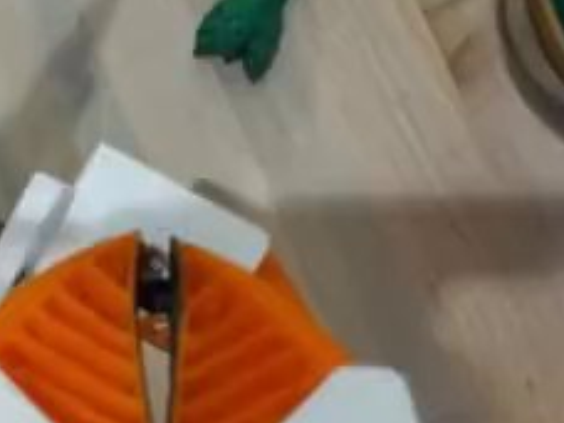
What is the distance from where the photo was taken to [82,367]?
0.441 ft

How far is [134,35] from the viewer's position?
41.0 centimetres

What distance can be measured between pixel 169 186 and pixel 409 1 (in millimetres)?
207

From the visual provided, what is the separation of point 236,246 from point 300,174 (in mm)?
174

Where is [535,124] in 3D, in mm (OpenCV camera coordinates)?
(105, -36, 403)

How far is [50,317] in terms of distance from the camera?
0.14 metres

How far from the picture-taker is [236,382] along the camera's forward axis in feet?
0.44

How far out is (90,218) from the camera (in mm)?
228

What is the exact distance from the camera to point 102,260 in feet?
0.53

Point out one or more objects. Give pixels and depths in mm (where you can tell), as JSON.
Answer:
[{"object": "thin dark screw", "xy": [152, 283]}, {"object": "bucket", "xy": [540, 35], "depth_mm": 328}]

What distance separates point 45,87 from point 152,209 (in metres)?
0.20

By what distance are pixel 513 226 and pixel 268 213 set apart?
103mm

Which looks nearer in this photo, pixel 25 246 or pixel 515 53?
pixel 25 246

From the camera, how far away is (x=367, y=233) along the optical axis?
406mm

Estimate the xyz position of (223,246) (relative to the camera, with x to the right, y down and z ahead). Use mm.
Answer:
(-15, 9, 234)

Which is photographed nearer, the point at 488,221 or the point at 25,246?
the point at 25,246

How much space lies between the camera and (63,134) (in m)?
0.41

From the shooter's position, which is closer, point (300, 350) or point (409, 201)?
point (300, 350)
